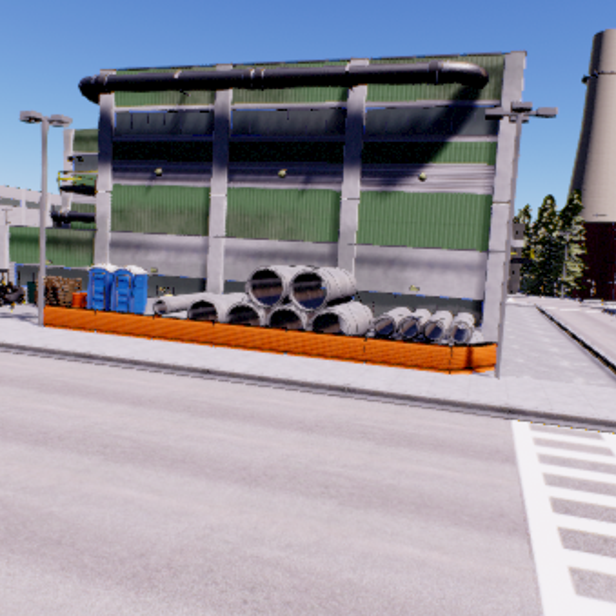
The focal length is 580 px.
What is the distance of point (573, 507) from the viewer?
36.4 ft

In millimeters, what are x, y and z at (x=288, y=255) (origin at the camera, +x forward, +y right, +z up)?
(33609, -1191, 3095)

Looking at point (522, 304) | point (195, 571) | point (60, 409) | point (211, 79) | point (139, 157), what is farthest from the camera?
point (522, 304)

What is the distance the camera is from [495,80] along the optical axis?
29.7 m

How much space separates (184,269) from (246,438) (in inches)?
913

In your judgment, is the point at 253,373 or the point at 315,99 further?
the point at 315,99

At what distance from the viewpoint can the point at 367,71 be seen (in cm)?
2983

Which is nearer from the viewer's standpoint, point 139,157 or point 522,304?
point 139,157

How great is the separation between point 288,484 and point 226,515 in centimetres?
179

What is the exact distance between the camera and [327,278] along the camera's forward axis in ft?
86.9

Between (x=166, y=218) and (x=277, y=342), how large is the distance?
15.3 m

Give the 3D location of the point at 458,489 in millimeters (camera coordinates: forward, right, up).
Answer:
(11636, 2985, -3595)

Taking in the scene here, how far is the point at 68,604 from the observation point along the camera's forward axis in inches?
282

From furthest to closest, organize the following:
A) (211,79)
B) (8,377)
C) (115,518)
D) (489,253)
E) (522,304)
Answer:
(522,304), (211,79), (489,253), (8,377), (115,518)

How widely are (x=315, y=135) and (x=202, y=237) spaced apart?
904 cm

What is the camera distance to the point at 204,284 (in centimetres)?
3541

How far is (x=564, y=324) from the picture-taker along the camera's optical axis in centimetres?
4567

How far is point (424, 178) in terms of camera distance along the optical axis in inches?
1214

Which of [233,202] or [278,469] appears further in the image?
[233,202]

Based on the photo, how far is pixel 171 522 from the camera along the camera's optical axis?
947 centimetres

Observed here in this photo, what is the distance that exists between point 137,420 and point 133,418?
0.19 metres

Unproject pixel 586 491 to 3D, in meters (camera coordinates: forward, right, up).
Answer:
(11.97, 5.66, -3.73)

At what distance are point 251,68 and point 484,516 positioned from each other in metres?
28.0
